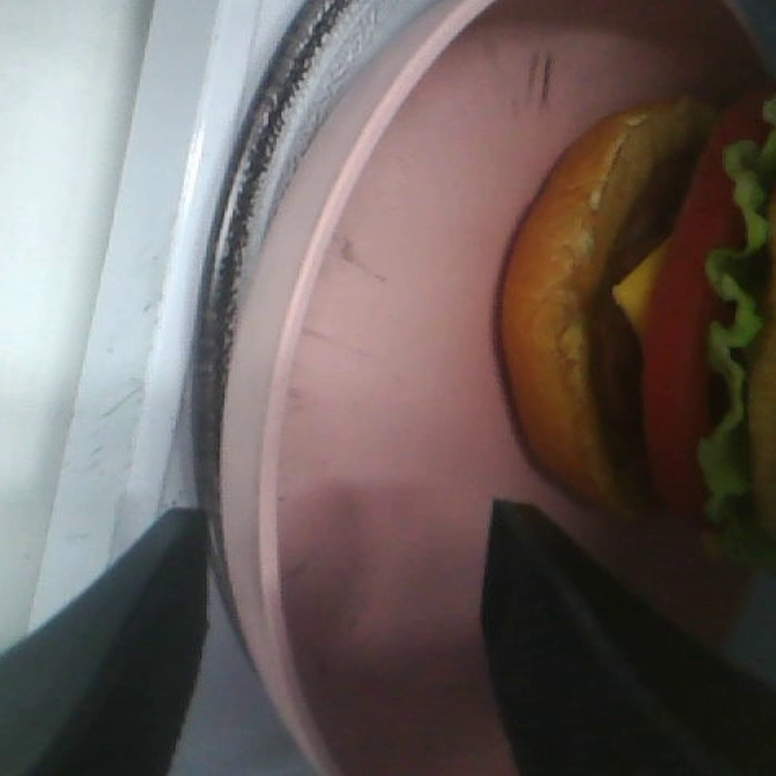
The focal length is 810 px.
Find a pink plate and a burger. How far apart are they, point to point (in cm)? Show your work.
Pink plate: pixel (396, 321), depth ≈ 18.1 cm
Burger: pixel (675, 305), depth ≈ 16.2 cm
Difference across the image ≈ 5.4 cm
Depth difference = 18.1 - 16.2 = 1.9 cm
Total distance = √(difference across the image² + depth difference²) = √(5.4² + 1.9²) = 5.7 cm
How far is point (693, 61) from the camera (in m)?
0.216
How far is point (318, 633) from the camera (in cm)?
17.0
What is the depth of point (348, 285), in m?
0.170
